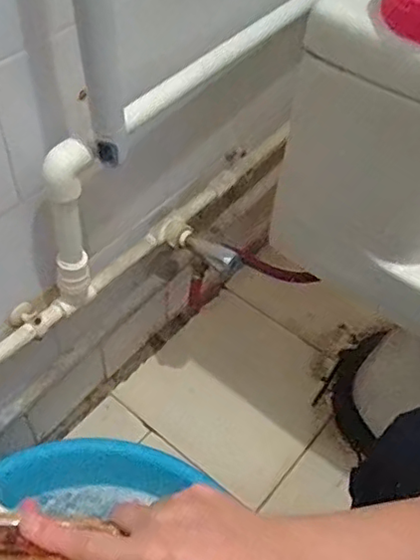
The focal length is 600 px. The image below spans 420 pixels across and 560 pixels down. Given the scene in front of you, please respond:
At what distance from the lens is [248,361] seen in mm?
1039

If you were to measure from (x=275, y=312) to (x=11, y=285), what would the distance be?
0.565m

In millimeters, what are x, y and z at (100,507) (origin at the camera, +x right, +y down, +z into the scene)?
(-145, 300, 777)

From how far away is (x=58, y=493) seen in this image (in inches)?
30.58

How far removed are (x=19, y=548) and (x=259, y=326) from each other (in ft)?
2.525

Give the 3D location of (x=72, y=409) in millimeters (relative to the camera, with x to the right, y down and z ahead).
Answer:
(-220, 206, 939)

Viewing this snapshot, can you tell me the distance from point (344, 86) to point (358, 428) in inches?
23.64

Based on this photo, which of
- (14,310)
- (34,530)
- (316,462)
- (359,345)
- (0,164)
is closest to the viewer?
(34,530)

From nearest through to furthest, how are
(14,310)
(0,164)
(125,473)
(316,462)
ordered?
(0,164), (14,310), (125,473), (316,462)

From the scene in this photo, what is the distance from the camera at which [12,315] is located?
0.687 metres

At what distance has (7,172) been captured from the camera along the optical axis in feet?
1.883

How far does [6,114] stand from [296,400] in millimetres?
657

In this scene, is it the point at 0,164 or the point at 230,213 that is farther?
the point at 230,213

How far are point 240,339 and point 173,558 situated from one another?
73.3 centimetres

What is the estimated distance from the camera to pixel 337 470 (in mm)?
907

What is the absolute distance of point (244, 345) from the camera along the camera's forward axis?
3.479 feet

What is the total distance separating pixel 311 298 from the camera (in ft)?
3.581

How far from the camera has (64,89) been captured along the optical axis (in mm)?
576

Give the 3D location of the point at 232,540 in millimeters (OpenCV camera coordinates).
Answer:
(13, 152, 350)

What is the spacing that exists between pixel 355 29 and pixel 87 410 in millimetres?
690

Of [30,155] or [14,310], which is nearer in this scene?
[30,155]

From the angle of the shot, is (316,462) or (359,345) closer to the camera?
(316,462)

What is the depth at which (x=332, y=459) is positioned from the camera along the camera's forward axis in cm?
92.7
